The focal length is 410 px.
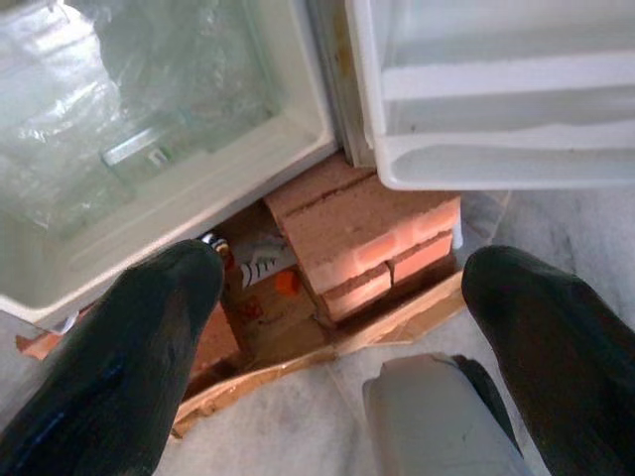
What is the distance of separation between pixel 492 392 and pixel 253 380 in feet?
1.313

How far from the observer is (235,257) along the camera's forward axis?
27.88 inches

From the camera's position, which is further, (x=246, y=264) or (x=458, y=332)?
(x=246, y=264)

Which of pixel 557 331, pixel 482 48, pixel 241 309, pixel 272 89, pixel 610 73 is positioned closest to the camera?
pixel 557 331

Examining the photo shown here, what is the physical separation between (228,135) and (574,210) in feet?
1.797

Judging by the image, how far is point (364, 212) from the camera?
48.1 cm

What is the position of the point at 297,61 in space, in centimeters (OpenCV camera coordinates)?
(-2.4, -19.1, 43.6)

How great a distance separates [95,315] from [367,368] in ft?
1.802

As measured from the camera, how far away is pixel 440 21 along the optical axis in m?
0.314

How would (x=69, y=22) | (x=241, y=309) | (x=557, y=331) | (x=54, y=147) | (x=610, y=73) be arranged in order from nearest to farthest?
(x=557, y=331)
(x=610, y=73)
(x=69, y=22)
(x=54, y=147)
(x=241, y=309)

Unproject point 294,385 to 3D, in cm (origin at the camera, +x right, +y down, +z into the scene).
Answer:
(-3.6, 21.0, 58.1)

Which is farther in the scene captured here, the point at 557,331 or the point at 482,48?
the point at 482,48

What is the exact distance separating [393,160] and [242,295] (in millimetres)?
406

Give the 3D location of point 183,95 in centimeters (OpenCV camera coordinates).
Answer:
(-15.4, -16.2, 45.7)

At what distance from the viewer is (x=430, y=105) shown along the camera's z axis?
1.004 feet

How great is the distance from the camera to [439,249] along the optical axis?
525mm

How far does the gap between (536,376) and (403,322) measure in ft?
1.637

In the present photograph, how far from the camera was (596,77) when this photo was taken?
0.262 metres

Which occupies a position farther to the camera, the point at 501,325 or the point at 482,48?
the point at 482,48

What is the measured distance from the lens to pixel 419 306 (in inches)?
21.59

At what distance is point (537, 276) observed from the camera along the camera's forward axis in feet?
0.244

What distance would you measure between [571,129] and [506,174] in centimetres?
5.6

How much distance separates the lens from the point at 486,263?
0.093 meters
